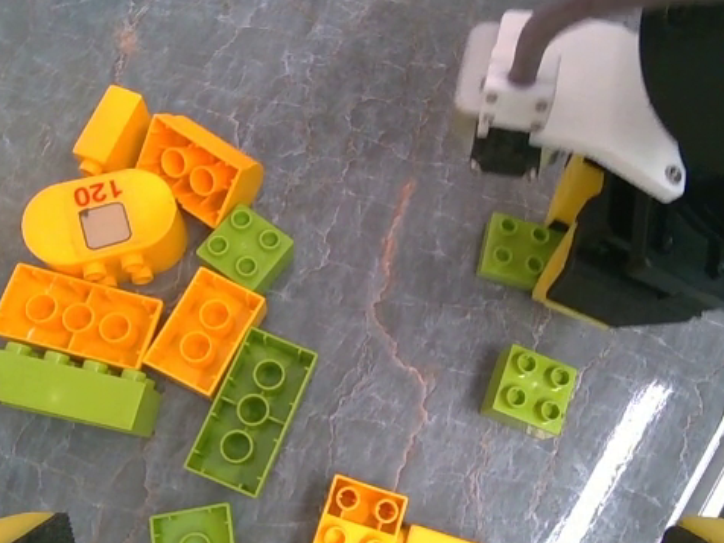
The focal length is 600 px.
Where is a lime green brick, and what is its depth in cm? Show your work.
Location: (47, 384)
Opposite edges: (60, 417), (73, 361)
Size in pixels = √((73 − 60)² + (417 − 361)²) = 57 px
Physical size ≈ 2.2 cm
Depth = focal length × physical size / size in pixels = 600 × 2.2 / 57 = 23.2 cm
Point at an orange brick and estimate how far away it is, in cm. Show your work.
Location: (212, 178)
Opposite edges: (146, 139), (250, 205)
Size in pixels = √((250 − 146)² + (205 − 139)²) = 123 px
Physical size ≈ 5.5 cm
Depth = focal length × physical size / size in pixels = 600 × 5.5 / 123 = 26.8 cm
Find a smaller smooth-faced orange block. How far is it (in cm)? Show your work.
Location: (195, 346)
Opposite edges: (176, 379), (235, 285)
Size in pixels = √((235 − 176)² + (379 − 285)²) = 111 px
Physical size ≈ 4.7 cm
Depth = focal length × physical size / size in pixels = 600 × 4.7 / 111 = 25.4 cm
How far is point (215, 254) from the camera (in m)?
0.260
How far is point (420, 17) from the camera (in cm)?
33.7
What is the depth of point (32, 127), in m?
0.295
